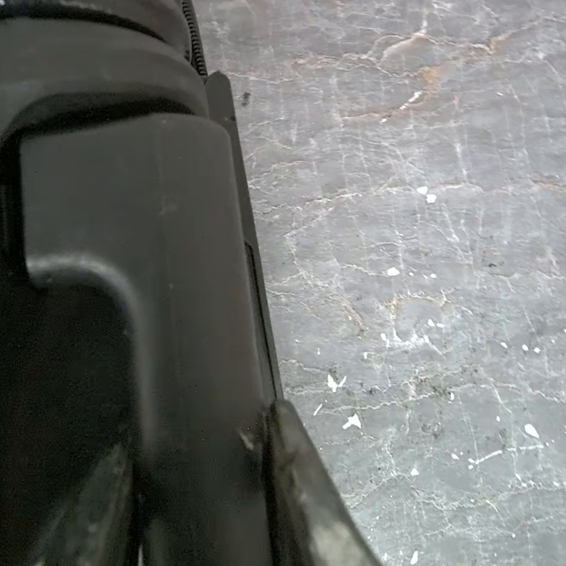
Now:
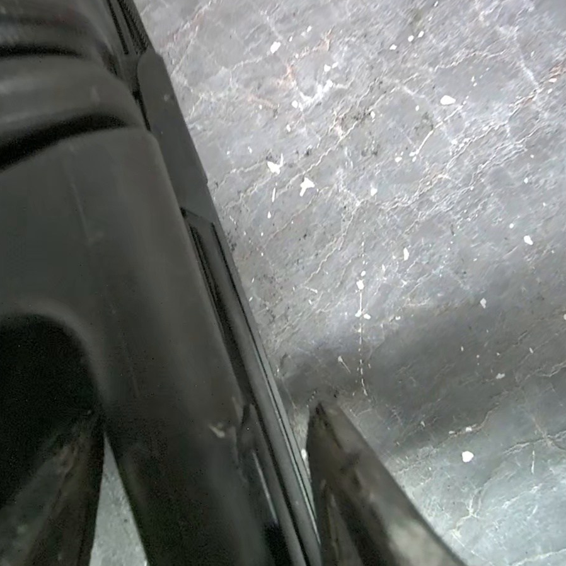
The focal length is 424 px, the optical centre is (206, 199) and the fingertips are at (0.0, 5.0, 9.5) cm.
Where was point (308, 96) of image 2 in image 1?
[400, 337]
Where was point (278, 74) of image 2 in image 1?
[383, 299]
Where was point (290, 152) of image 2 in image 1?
[355, 380]
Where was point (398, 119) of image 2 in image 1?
[474, 417]
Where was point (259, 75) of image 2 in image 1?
[364, 288]
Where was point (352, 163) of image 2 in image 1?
[407, 430]
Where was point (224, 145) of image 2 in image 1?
[296, 331]
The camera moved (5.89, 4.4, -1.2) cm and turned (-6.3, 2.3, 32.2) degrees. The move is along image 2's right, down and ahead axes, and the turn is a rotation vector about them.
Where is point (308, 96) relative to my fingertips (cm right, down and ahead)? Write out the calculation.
In image 1: (400, 337)
Lens distortion: small
With the camera's turn undone = (400, 337) rotated by (6.3, -2.3, -32.2) degrees = (407, 173)
Shift in x = 407 - 308 = 99 px
Pixels from centre = 407 - 206 = 201 px
Depth = (focal length · move right - pixels from centre · move ahead) / shift = (424 · 5.89 - 201 · (-1.2)) / 99 = (2497.36 - (-241.2)) / 99 = 2738.56 / 99 = 27.7 cm
Right of the camera ≈ 6.7 cm
Down from the camera ≈ -6.3 cm
From the fingertips = (right, down, depth) - fingertips = (6.7, -6.3, 27.7) - (0.0, 5.0, 9.5) = (6.7, -11.3, 18.2) cm
Between the fingers? no
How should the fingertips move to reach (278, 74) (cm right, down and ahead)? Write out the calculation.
In image 1: (383, 299)
Lens distortion: small
With the camera's turn undone = (383, 299) rotated by (6.3, -2.3, -32.2) degrees = (376, 150)
Shift in x = 376 - 278 = 98 px
Pixels from centre = 376 - 206 = 170 px
Depth = (focal length · move right - pixels from centre · move ahead) / shift = (424 · 5.89 - 170 · (-1.2)) / 98 = (2497.36 - (-204)) / 98 = 2701.36 / 98 = 27.6 cm
Right of the camera ≈ 4.7 cm
Down from the camera ≈ -7.6 cm
From the fingertips = (right, down, depth) - fingertips = (4.7, -7.6, 27.6) - (0.0, 5.0, 9.5) = (4.7, -12.6, 18.1) cm
Between the fingers? no
